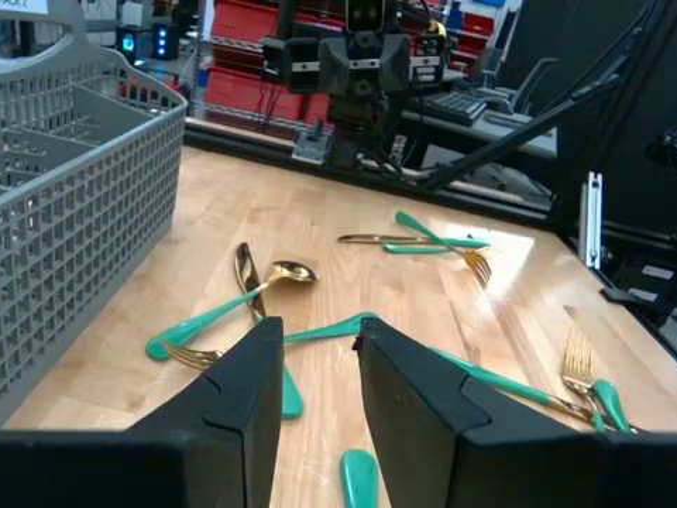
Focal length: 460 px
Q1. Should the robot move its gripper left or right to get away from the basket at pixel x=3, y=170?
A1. right

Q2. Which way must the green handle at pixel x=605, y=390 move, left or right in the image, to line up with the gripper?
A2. left

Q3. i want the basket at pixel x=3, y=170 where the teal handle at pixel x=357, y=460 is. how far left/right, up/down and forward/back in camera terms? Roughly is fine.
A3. 26 cm right, 19 cm down, 8 cm back

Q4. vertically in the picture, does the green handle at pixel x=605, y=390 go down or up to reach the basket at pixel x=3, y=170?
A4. up

